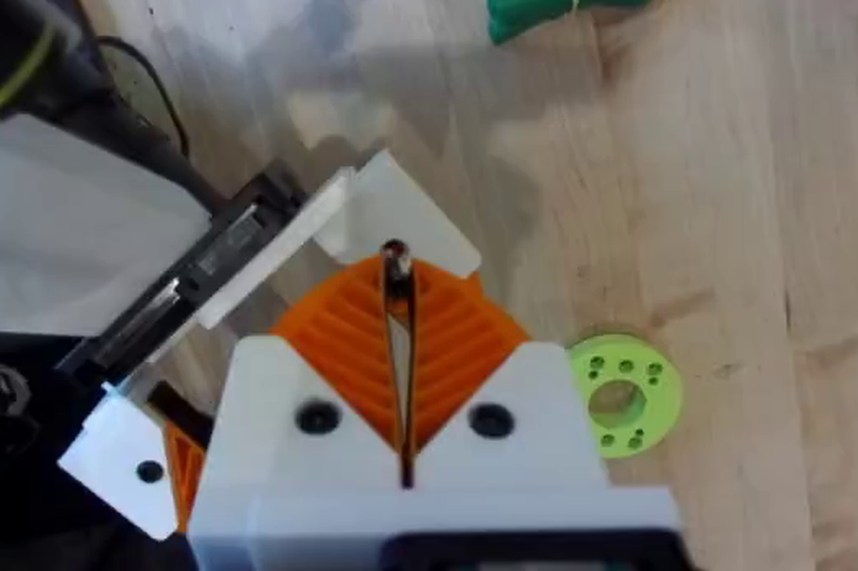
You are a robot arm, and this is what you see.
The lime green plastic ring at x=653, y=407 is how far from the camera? It's roughly 16.1 inches from the lens.
